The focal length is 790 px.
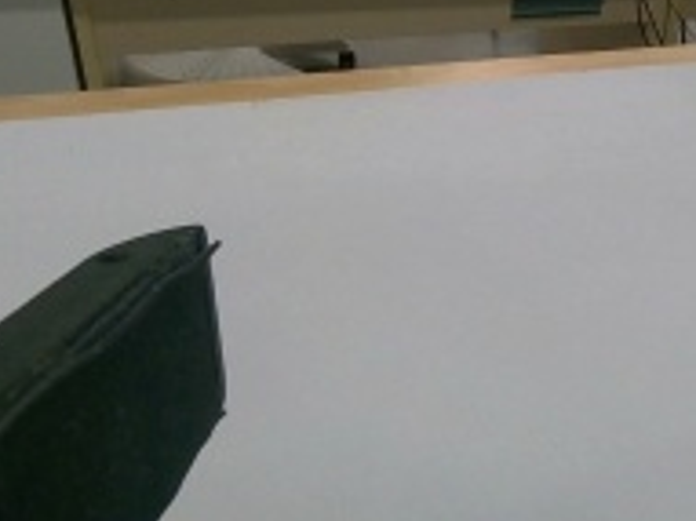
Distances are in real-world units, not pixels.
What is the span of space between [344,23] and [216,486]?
4.598 feet

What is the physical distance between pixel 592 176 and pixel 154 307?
1.028 feet

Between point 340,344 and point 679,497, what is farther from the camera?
point 340,344

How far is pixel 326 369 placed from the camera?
10.16 inches

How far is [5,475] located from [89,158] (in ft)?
1.148

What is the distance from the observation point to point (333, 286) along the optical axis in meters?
0.297

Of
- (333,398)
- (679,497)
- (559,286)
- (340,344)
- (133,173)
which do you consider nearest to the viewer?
(679,497)

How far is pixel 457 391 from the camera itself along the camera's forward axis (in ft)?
0.802

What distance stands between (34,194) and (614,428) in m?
0.262

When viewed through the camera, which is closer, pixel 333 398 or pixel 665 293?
pixel 333 398

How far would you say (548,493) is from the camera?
0.208 m

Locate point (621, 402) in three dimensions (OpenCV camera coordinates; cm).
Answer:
(8.3, 4.4, 23.4)

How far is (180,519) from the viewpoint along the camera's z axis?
8.40 inches

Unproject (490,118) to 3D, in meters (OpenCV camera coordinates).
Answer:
(0.078, -0.078, 0.427)

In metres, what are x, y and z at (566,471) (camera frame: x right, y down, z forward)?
(0.060, 0.058, 0.214)

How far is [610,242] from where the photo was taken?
0.313 metres

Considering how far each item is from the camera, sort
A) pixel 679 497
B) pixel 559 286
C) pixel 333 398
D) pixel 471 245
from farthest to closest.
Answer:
pixel 471 245 → pixel 559 286 → pixel 333 398 → pixel 679 497

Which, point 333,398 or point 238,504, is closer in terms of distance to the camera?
point 238,504

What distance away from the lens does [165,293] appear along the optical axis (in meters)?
0.086

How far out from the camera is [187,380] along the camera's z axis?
91 mm

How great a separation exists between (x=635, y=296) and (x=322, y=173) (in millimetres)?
161

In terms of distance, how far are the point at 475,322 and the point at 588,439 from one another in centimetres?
6.4

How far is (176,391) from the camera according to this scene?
8.9 centimetres
